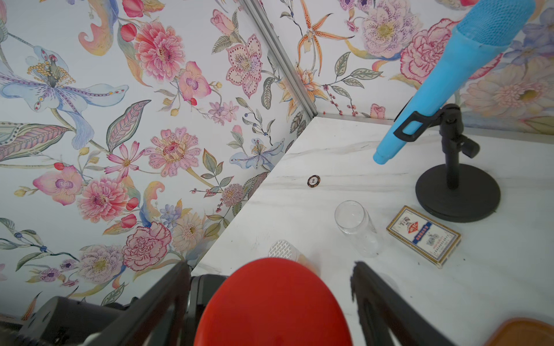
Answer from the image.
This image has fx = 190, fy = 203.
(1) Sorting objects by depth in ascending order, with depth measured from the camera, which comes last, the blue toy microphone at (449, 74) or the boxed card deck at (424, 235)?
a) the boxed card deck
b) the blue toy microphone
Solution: a
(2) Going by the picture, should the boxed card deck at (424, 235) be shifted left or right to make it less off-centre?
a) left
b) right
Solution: a
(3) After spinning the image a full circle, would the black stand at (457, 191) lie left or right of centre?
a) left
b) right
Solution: b
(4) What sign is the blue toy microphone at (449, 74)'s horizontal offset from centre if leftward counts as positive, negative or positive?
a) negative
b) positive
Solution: a
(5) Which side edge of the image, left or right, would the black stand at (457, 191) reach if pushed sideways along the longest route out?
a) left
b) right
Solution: a
